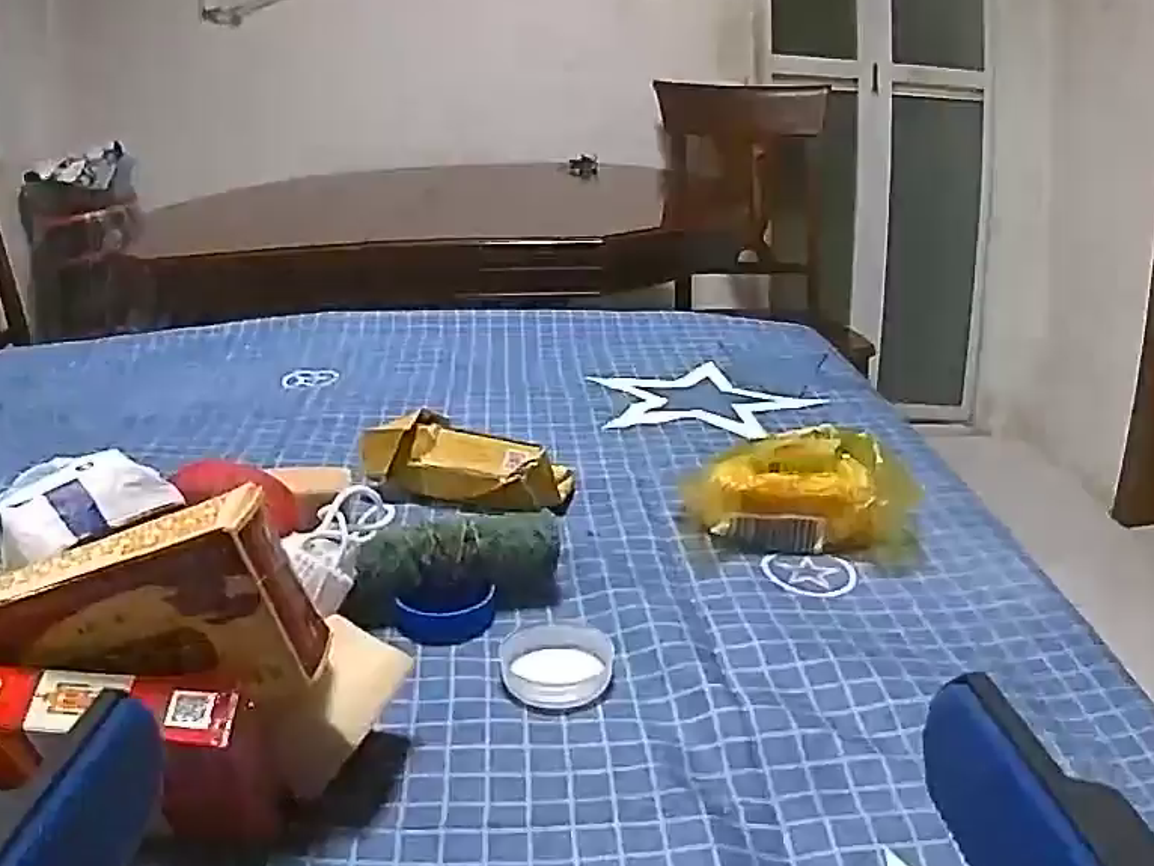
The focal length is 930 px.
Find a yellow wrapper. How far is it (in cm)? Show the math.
Pixel: (808, 488)
Edges: (684, 490), (919, 490)
Apparent size = 919 - 684 = 235 px
Physical size ≈ 10.8 cm
Distance from the camera = focal length · physical size / apparent size = 930 · 10.8 / 235 = 42.7 cm
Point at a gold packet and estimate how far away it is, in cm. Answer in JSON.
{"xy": [463, 464], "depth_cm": 44.6}
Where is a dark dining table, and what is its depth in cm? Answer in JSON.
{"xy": [422, 232], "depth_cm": 120.4}
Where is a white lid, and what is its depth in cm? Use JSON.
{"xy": [559, 663], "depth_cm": 33.6}
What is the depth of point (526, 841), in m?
0.252
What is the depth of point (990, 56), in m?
2.077
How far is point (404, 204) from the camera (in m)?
1.502
